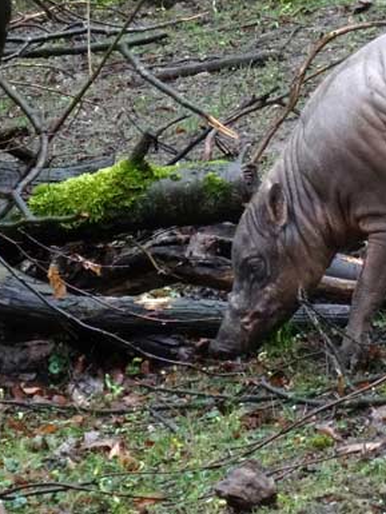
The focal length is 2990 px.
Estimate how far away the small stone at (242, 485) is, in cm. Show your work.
Edge pixels: (230, 468), (269, 505)
Real span ≈ 18.1 cm
Span in pixels = √((269 - 230)² + (505 - 468)²) = 54 px
Distance = focal length × real span / span in pixels = 2990 × 18.1 / 54 = 1002.2 cm
